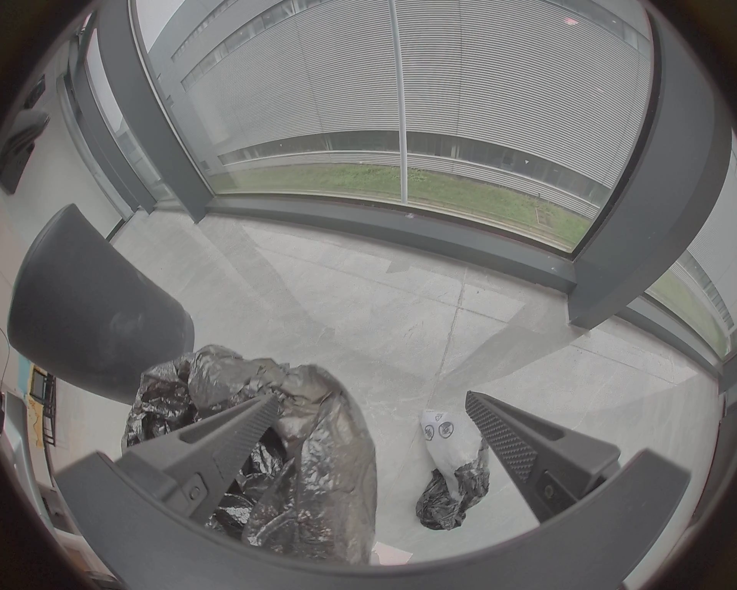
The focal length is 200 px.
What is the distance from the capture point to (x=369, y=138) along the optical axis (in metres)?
0.364

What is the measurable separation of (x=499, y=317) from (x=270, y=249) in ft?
1.953

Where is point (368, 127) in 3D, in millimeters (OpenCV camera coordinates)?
(3, -355, 344)

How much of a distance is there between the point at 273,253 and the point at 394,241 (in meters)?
0.334

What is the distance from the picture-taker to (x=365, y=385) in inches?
12.48

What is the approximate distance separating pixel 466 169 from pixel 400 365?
0.397 metres

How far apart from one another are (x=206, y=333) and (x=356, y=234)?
18.13 inches

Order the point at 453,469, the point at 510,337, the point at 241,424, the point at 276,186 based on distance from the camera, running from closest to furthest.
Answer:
1. the point at 241,424
2. the point at 453,469
3. the point at 510,337
4. the point at 276,186

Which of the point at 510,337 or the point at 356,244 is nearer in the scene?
the point at 510,337

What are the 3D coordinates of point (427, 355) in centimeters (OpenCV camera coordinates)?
(10.3, 10.2, 32.9)

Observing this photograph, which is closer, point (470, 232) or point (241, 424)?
point (241, 424)

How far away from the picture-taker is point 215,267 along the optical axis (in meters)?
0.543

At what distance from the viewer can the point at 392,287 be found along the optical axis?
410mm

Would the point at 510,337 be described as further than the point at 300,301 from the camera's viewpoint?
No

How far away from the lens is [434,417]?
25.7 cm

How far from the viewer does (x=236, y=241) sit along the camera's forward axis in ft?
1.948

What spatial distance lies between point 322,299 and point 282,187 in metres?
0.448

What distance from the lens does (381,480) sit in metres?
0.241

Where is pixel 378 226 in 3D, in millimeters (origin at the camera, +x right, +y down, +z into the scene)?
(27, -164, 455)

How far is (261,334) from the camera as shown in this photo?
0.393 metres

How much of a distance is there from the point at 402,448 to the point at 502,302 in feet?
1.071

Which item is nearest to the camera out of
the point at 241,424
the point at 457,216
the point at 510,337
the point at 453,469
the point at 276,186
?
the point at 241,424

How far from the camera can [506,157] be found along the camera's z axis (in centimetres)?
27.6
